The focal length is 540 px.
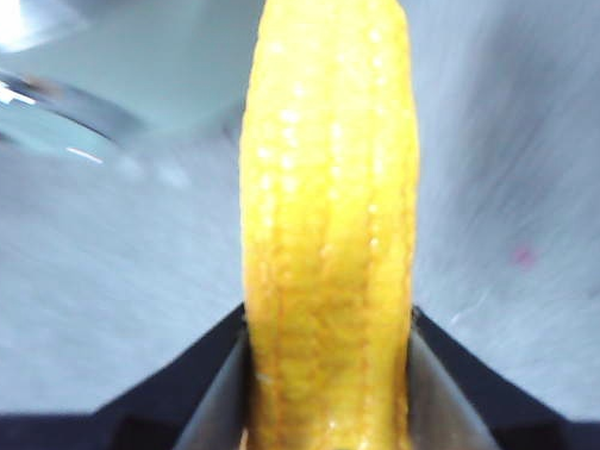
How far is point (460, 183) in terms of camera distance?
259 millimetres

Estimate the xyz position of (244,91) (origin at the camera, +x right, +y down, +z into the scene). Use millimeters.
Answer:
(-28, -67, 269)

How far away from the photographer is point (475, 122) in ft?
0.847

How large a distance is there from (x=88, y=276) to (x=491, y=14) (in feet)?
0.802

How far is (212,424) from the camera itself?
3.57 inches

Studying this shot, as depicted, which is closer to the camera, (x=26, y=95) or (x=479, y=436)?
(x=479, y=436)

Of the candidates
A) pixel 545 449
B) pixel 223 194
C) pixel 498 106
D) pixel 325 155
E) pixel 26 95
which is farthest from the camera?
pixel 223 194

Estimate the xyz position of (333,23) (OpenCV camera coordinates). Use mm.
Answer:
(6, -38, 100)

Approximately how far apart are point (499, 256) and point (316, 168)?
18.9 centimetres

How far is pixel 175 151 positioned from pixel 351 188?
0.673 ft

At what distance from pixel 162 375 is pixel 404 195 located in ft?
0.174

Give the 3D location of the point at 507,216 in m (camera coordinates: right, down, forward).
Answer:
(0.101, -0.004, 0.255)

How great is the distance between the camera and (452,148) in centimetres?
26.0

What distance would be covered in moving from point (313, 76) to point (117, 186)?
0.216 meters

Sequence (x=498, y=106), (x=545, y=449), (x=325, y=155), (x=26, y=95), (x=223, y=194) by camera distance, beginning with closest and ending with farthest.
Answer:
(x=545, y=449) < (x=325, y=155) < (x=26, y=95) < (x=498, y=106) < (x=223, y=194)

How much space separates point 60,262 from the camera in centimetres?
29.4

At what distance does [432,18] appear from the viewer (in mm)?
261

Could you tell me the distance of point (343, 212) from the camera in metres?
0.095

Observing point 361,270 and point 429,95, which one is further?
point 429,95

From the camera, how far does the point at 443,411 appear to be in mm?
93

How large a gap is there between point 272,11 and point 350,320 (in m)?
0.062

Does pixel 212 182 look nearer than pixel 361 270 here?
No

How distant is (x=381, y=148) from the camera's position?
0.316 ft
